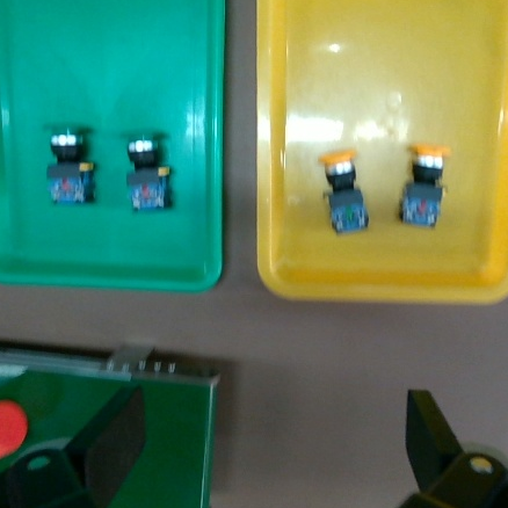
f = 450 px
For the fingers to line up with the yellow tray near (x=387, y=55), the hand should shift 3.6 inches to the right.
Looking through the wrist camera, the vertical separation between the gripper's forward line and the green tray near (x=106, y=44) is 8.6 inches up.
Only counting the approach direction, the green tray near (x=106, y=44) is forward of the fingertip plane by 12.2 inches.
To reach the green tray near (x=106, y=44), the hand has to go left.
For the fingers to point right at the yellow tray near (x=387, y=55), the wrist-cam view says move up.
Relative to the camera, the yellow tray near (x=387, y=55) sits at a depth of 17.3 inches.
